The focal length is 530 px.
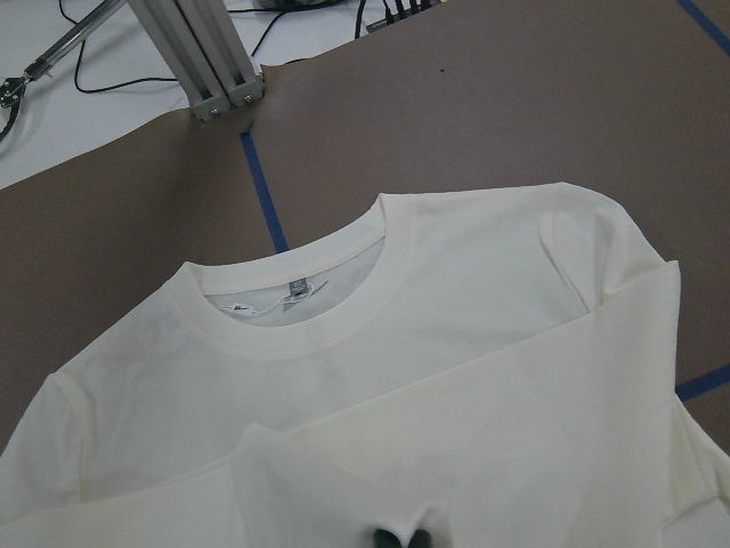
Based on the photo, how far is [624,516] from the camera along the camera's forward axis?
0.299 m

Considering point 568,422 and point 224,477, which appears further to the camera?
point 224,477

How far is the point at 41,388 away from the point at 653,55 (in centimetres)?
56.1

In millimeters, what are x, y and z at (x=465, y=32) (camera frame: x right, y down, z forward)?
(92, -224, 487)

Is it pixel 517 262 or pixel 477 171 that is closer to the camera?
pixel 517 262

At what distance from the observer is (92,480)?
0.373 metres

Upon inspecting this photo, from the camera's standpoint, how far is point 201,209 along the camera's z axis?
1.502 feet

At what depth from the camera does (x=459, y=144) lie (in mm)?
438

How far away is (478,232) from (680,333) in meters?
0.150

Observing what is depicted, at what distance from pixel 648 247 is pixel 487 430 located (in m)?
0.173

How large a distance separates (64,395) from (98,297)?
3.23 inches

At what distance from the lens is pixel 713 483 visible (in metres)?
0.306

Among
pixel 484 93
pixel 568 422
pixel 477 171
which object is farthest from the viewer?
pixel 484 93

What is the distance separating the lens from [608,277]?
14.51 inches

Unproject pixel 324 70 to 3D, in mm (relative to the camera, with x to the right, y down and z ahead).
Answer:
(-39, -195, 500)

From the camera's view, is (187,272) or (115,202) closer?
(187,272)

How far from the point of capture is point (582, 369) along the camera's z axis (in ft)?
1.133

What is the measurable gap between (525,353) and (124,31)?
2.336 ft

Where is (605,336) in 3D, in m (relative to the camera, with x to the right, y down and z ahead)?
(0.159, 0.039, 0.352)

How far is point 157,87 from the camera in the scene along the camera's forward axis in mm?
686

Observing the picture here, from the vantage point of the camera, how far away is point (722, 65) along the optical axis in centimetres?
42.3

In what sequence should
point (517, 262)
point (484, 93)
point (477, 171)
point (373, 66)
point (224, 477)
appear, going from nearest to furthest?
point (224, 477) < point (517, 262) < point (477, 171) < point (484, 93) < point (373, 66)

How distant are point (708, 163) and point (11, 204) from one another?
0.599 m
